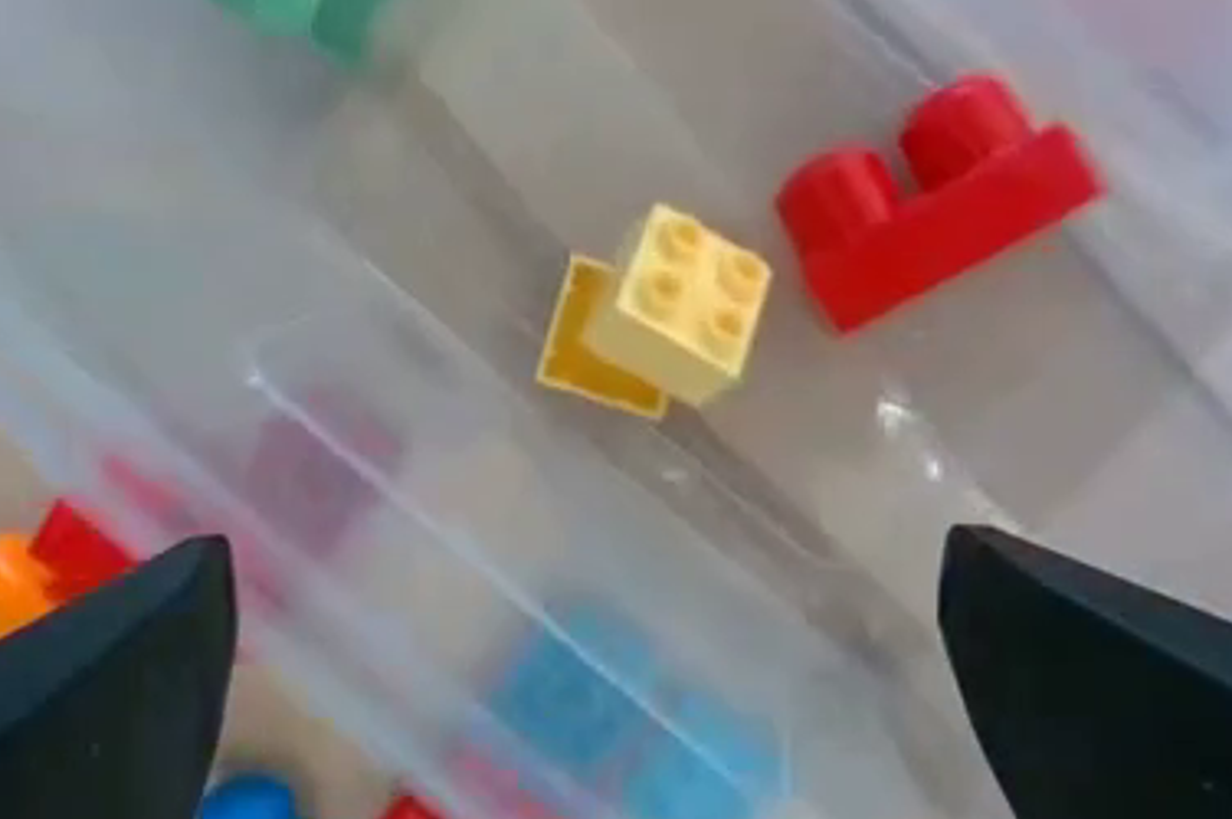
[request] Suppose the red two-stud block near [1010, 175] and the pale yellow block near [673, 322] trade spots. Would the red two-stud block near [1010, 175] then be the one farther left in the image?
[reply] yes
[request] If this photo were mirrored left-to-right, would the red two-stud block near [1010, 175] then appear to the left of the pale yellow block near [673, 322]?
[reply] yes
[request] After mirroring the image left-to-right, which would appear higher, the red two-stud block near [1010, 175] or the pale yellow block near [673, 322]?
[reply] the red two-stud block
